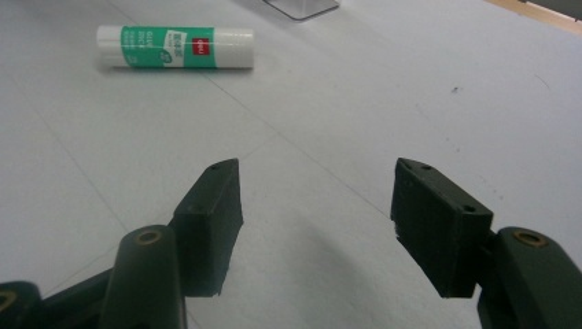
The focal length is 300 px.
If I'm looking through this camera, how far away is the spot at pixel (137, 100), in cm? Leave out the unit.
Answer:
18.4
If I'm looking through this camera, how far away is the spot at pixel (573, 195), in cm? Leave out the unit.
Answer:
16.7
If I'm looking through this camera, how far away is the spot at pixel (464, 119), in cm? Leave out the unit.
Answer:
19.8
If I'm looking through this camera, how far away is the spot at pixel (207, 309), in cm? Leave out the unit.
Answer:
11.8
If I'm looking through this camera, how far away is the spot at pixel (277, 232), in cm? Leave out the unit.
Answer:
13.9
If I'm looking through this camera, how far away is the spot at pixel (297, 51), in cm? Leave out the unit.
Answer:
22.9
